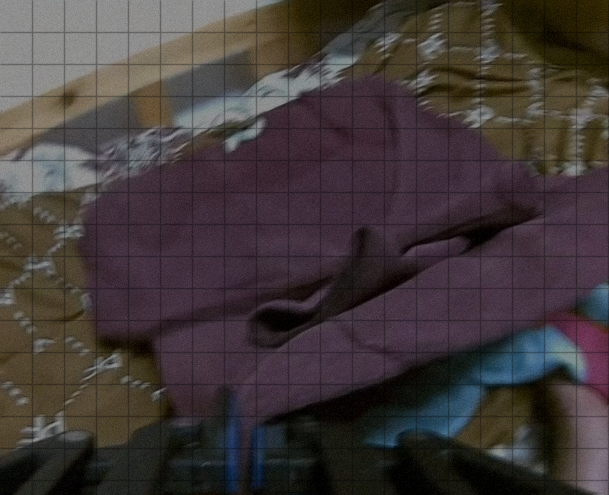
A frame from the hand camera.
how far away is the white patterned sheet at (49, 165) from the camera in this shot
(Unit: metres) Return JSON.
{"answer_m": 0.589}
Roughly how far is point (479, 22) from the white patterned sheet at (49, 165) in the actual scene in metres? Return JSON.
{"answer_m": 0.587}
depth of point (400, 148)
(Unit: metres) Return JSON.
{"answer_m": 0.512}
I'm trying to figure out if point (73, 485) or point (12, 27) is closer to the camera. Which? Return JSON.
{"answer": "point (73, 485)"}
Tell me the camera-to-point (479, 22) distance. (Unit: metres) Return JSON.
{"answer_m": 0.595}
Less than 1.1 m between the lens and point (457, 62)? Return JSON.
{"answer": true}
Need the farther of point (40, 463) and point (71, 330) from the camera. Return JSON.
{"answer": "point (71, 330)"}
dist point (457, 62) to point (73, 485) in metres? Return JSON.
{"answer_m": 0.637}
